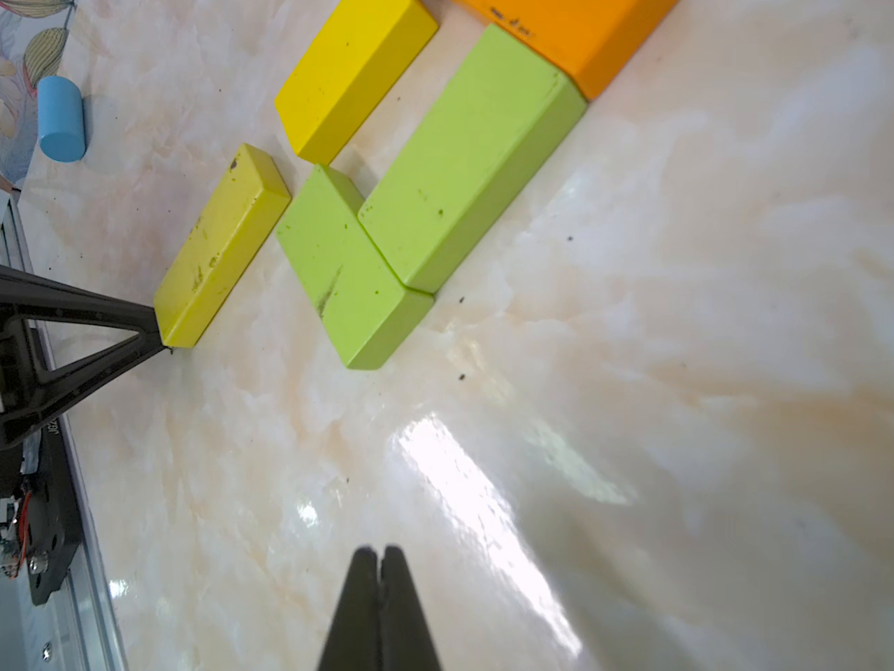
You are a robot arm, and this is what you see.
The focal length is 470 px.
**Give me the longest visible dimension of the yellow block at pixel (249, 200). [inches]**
3.6 in

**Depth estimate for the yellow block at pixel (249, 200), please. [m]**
0.183 m

